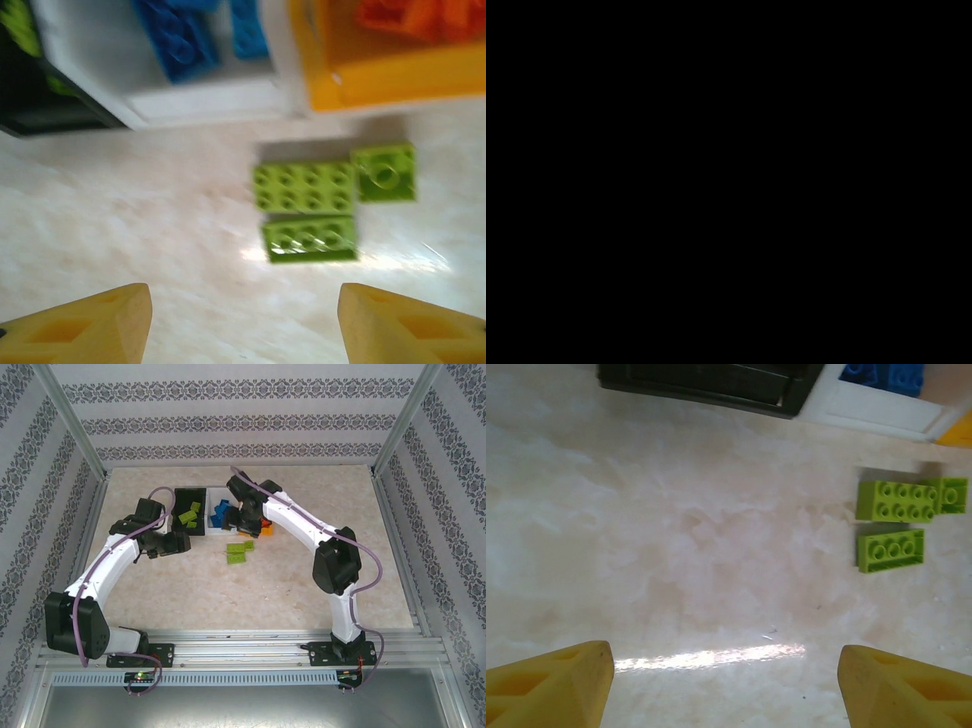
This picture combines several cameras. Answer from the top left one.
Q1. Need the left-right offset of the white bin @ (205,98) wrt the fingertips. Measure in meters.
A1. 0.021 meters to the left

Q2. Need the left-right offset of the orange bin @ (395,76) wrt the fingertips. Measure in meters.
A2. 0.068 meters to the right

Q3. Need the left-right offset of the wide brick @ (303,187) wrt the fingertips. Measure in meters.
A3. 0.038 meters to the right

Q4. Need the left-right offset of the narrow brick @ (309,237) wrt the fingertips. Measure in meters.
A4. 0.046 meters to the right

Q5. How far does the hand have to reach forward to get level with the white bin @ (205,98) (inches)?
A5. 4.1 inches

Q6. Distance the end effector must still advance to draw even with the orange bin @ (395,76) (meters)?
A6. 0.073 meters

